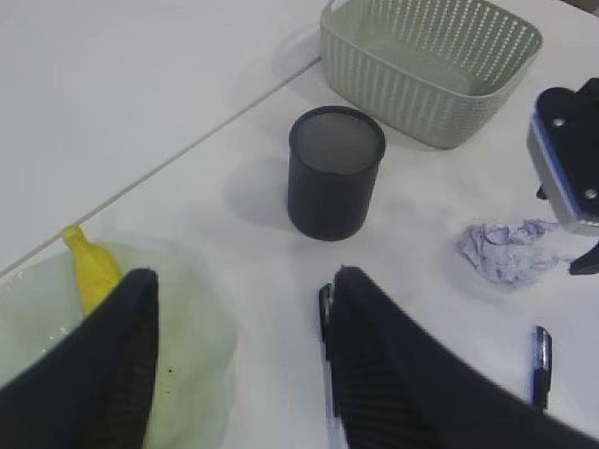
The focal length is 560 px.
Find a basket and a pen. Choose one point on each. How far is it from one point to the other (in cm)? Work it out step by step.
Basket: at (420, 53), depth ~ 69.1 cm
Pen: at (544, 344), depth ~ 46.5 cm
Offset across the image ~ 28.4 cm
Depth offset = 69.1 - 46.5 = 22.6 cm
Straight-line distance = sqrt(offset across the image**2 + depth offset**2) = sqrt(28.4**2 + 22.6**2) = 36.3 cm
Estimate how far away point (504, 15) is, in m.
0.606
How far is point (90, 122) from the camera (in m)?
0.647
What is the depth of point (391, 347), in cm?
8.5
